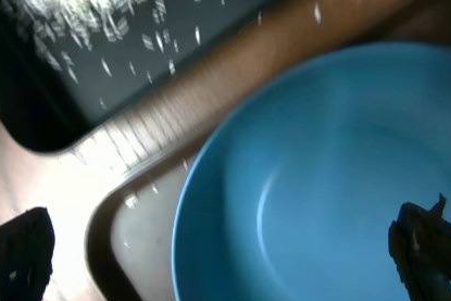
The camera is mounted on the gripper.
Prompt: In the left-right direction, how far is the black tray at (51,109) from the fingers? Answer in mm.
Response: 102 to the left

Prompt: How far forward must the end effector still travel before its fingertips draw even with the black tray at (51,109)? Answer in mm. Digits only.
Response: 123

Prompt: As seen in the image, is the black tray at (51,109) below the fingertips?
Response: no

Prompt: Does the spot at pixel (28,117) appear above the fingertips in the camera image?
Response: yes

